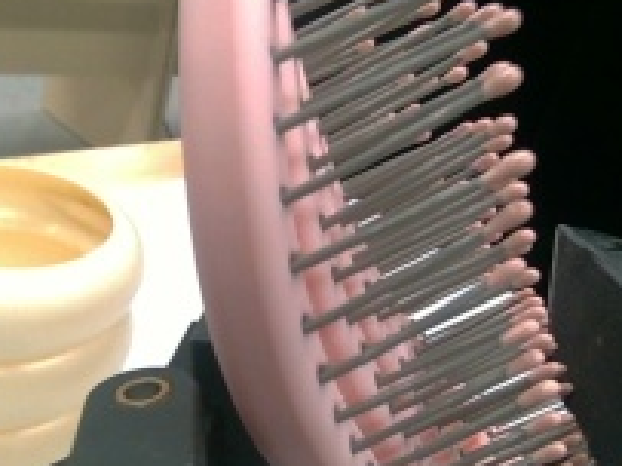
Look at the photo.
(1) Which sits in front relative to the camera, point (59,1) or point (170,243)?
Solution: point (170,243)
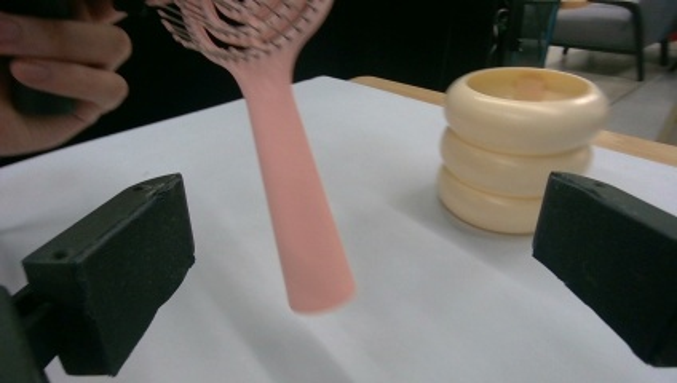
(2) Which sits in front relative to the camera, point (372,291) or point (366,201)?
Solution: point (372,291)
